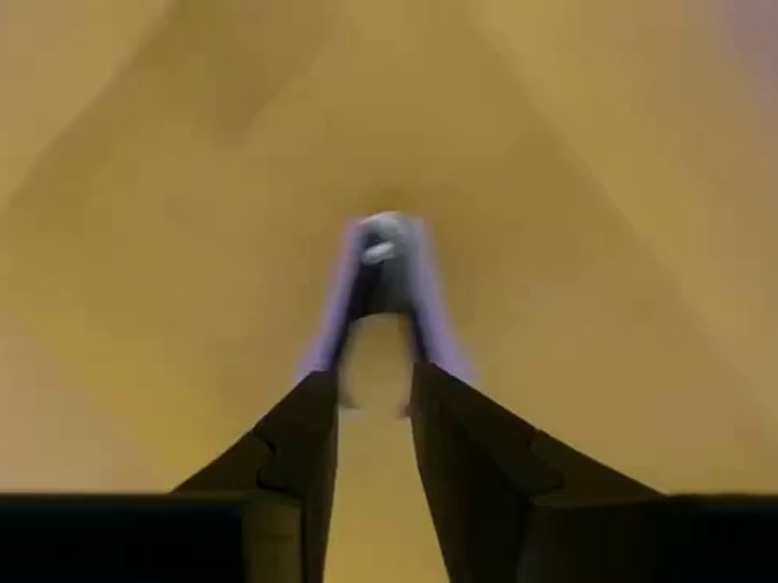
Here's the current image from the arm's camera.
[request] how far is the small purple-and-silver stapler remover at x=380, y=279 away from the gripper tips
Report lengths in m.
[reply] 0.05 m
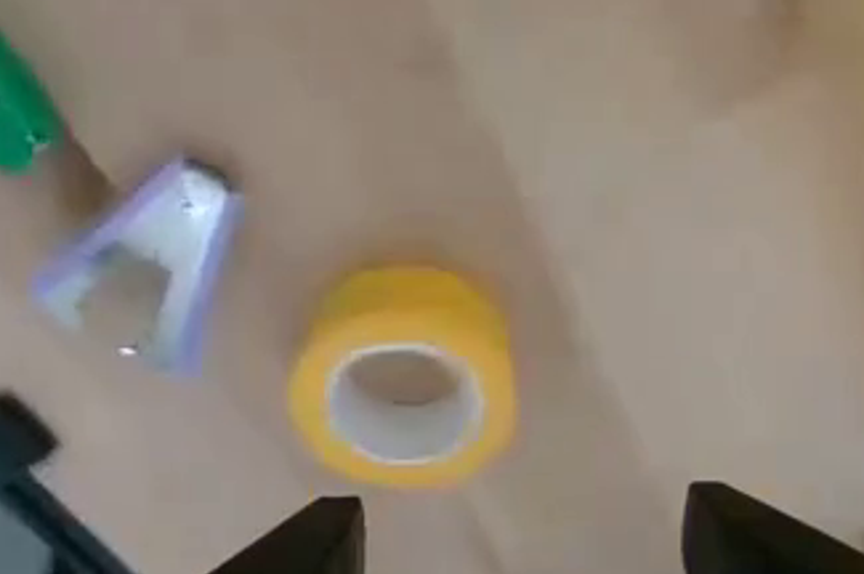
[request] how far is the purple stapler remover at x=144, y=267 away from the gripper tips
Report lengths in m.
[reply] 0.15 m
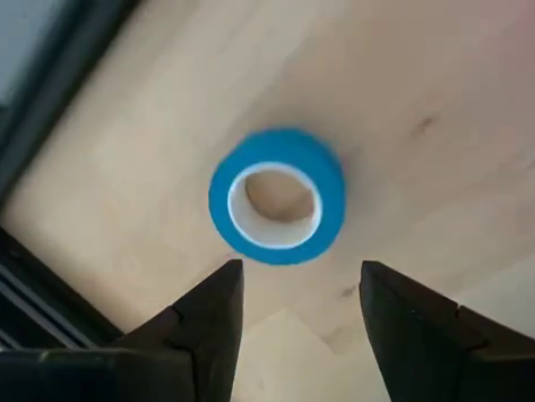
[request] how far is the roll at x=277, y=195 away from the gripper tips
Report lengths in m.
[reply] 0.08 m
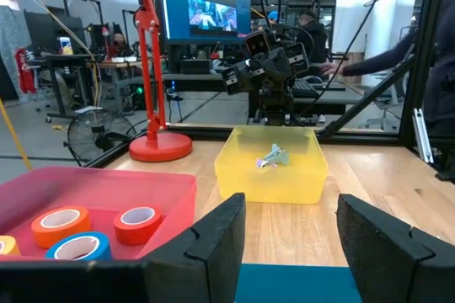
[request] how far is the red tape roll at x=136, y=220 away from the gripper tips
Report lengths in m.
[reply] 0.33 m
